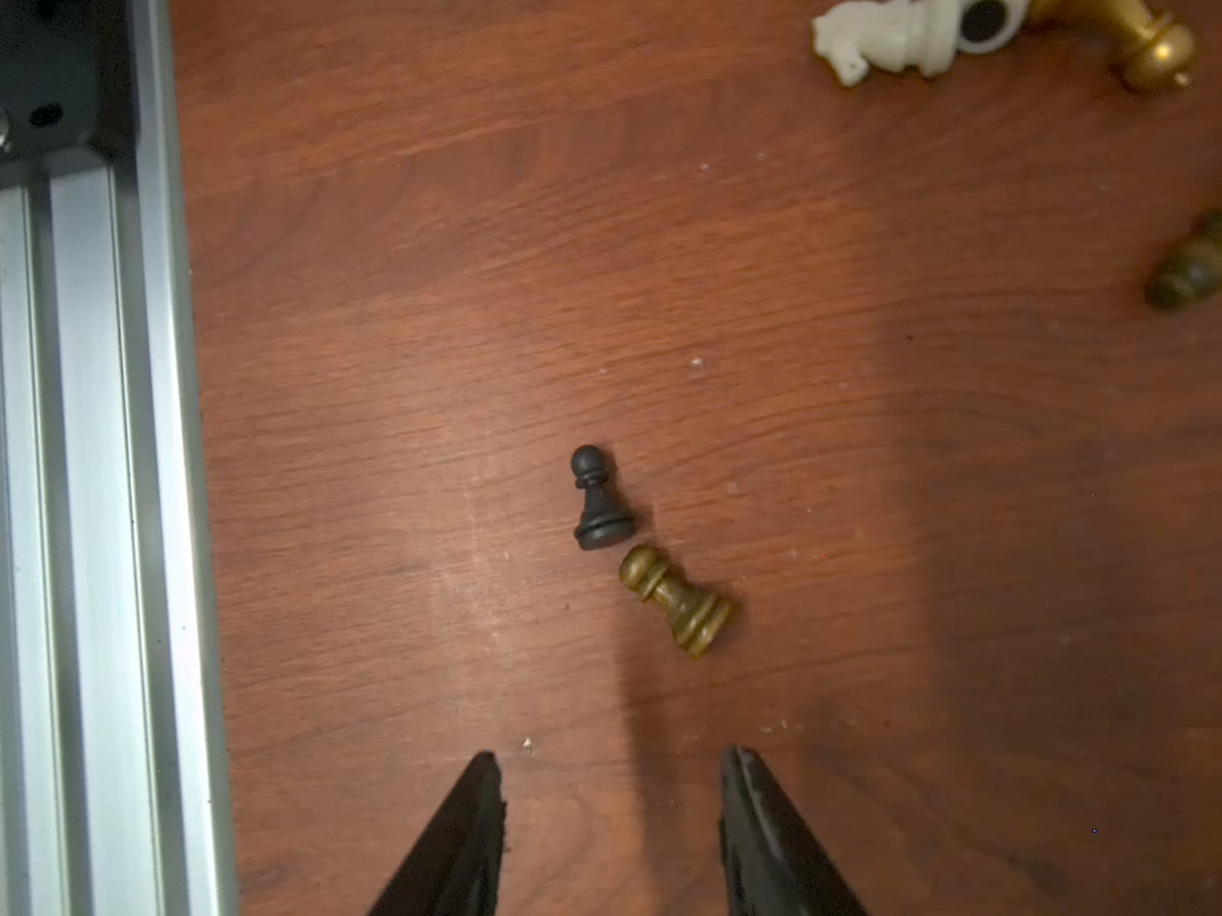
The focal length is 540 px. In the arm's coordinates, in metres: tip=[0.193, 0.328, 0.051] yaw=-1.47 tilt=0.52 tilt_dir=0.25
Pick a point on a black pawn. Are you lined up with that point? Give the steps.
Black pawn: pixel (598, 499)
Spot straight below the gripper: (641, 702)
Gap right in the picture ~ -0.010 m
Gap up in the picture ~ 0.047 m
Picture right, in the arm's axes = (cos(yaw), sin(yaw)) = (cos(-1.47), sin(-1.47)) = (0.101, -0.995)
Picture up, in the arm's axes = (-sin(yaw), cos(yaw)) = (0.995, 0.101)
Move = gap right * picture right + gap up * picture up = -0.010 * (0.101, -0.995) + 0.047 * (0.995, 0.101) = (0.046, 0.015) m
New position = tip + move = (0.193, 0.328) + (0.046, 0.015) = (0.239, 0.343) m
Length of the move = sqrt(0.046**2 + 0.015**2) = 0.048 m
Lined up (within 0.02 m)? 0.048 >= 0.02, so no
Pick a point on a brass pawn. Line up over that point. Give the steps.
Brass pawn: pixel (679, 600)
Spot straight below the gripper: (641, 702)
Gap right in the picture ~ 0.010 m
Gap up in the picture ~ 0.025 m
Picture right, in the arm's axes = (cos(yaw), sin(yaw)) = (cos(-1.47), sin(-1.47)) = (0.101, -0.995)
Picture up, in the arm's axes = (-sin(yaw), cos(yaw)) = (0.995, 0.101)
Move = gap right * picture right + gap up * picture up = 0.010 * (0.101, -0.995) + 0.025 * (0.995, 0.101) = (0.026, -0.007) m
New position = tip + move = (0.193, 0.328) + (0.026, -0.007) = (0.219, 0.321) m
Length of the move = sqrt(0.026**2 + (-0.007)**2) = 0.027 m
Lined up before the move (within 0.02 m)? 0.027 >= 0.02, so no
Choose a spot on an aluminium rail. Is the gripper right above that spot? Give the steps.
Aluminium rail: pixel (80, 503)
Spot straight below the gripper: (641, 702)
Gap right in the picture ~ -0.168 m
Gap up in the picture ~ 0.045 m
Picture right, in the arm's axes = (cos(yaw), sin(yaw)) = (cos(-1.47), sin(-1.47)) = (0.101, -0.995)
Picture up, in the arm's axes = (-sin(yaw), cos(yaw)) = (0.995, 0.101)
Move = gap right * picture right + gap up * picture up = -0.168 * (0.101, -0.995) + 0.045 * (0.995, 0.101) = (0.028, 0.172) m
New position = tip + move = (0.193, 0.328) + (0.028, 0.172) = (0.221, 0.500) m
Length of the move = sqrt(0.028**2 + 0.172**2) = 0.174 m
Lined up (within 0.02 m)? 0.174 >= 0.02, so no
